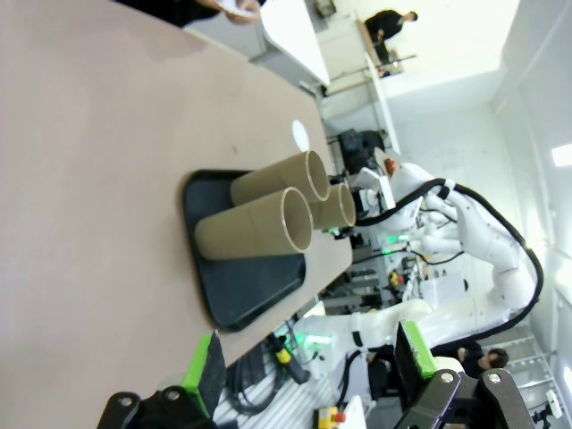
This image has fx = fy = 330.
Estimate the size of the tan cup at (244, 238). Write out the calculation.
Real size ≈ 16.9 cm
Edges: (201, 254), (310, 214)
Apparent size = √((310 − 201)² + (254 − 214)²) = 116 px
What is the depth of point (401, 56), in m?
4.117
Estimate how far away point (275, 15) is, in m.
0.980
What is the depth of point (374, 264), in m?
2.304
